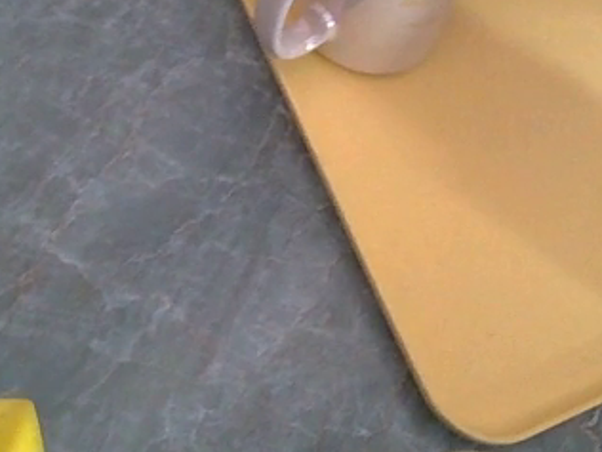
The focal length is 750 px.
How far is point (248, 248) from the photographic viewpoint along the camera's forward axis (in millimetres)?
368

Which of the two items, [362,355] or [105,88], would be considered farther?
[105,88]

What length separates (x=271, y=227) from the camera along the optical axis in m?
0.38

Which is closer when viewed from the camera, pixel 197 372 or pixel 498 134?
pixel 197 372

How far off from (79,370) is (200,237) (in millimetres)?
81

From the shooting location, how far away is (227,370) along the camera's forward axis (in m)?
0.34

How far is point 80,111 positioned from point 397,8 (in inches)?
6.68

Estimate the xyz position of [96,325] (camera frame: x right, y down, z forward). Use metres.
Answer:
(-0.090, 0.043, 0.339)

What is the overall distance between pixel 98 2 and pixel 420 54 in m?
0.18

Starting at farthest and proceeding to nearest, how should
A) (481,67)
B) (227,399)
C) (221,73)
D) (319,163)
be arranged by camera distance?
(481,67), (221,73), (319,163), (227,399)

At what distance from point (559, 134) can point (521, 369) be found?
147 millimetres

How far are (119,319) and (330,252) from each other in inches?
4.12

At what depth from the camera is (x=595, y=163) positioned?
0.43 m

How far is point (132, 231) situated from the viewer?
0.36 m

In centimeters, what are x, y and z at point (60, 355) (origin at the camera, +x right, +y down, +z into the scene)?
(-10.3, 5.5, 33.1)

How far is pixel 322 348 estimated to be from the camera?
0.35 metres

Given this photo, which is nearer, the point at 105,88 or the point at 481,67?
the point at 105,88

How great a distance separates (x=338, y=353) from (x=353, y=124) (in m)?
0.13

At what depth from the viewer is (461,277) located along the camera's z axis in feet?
1.24

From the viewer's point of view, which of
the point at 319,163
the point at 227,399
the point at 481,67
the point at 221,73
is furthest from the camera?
the point at 481,67

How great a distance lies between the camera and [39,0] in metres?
0.41

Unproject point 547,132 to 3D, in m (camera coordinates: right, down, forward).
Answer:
(0.144, -0.054, 0.431)

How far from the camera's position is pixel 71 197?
0.36m
